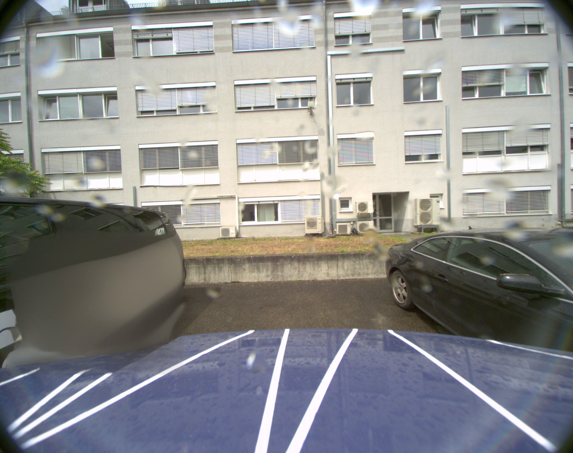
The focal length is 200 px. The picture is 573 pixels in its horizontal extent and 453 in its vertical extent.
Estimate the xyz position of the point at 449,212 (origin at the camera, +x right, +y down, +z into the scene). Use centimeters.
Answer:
(817, -83, 1016)

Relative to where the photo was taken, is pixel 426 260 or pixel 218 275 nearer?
pixel 426 260

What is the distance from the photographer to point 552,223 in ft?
33.2

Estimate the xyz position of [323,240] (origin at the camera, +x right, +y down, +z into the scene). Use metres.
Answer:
(1.77, 0.56, 9.78)

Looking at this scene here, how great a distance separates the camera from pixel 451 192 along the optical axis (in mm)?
10032

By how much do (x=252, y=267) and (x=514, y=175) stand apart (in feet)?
45.0

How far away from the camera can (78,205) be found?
10.7 metres

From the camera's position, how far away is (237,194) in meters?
10.5

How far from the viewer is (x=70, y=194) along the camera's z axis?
1073cm

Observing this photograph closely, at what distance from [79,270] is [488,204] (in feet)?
49.1

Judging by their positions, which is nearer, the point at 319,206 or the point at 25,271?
the point at 25,271

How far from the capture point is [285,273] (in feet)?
16.5

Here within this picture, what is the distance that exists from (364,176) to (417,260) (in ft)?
26.5

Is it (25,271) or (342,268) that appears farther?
(342,268)

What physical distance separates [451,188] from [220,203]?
38.4 feet

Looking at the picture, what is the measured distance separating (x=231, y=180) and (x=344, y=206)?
605 cm

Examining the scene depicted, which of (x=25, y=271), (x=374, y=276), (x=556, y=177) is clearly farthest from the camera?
(x=556, y=177)

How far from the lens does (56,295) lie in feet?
6.18

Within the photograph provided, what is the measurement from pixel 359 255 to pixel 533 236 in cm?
801

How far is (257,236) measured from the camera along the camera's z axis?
10577 millimetres

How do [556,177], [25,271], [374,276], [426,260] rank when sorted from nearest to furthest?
1. [25,271]
2. [426,260]
3. [374,276]
4. [556,177]

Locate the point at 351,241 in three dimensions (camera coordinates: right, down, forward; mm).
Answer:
(2872, 574, 9102)

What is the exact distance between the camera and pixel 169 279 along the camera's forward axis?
3.80 m
